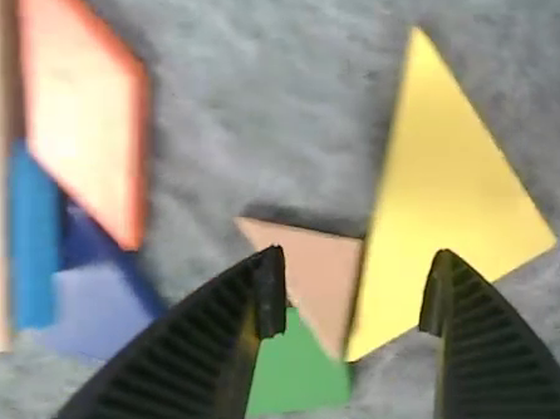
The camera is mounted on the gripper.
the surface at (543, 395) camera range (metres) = 0.084
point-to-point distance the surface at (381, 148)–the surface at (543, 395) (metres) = 0.082
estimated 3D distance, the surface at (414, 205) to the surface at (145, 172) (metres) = 0.074
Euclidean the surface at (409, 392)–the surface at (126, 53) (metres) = 0.132
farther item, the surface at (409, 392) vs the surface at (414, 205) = surface at (409, 392)
